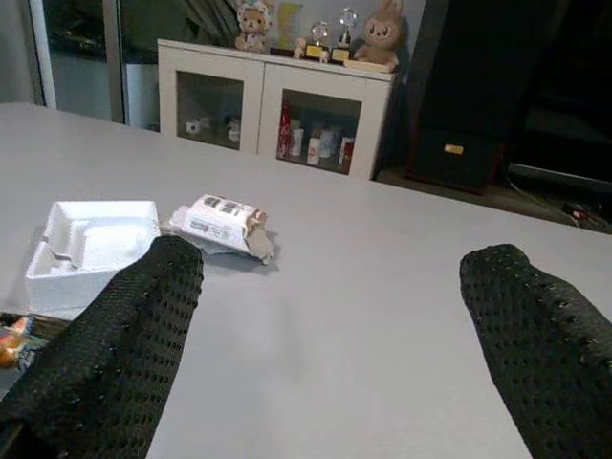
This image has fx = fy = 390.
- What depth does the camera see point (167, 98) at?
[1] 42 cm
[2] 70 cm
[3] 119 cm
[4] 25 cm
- 3
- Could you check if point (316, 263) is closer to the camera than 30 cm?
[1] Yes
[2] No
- 2
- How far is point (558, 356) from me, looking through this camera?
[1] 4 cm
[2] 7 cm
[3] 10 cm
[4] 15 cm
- 2
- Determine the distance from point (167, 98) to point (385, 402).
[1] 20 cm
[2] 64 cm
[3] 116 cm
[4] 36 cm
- 3
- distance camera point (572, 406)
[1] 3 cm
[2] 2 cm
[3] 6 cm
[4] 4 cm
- 3
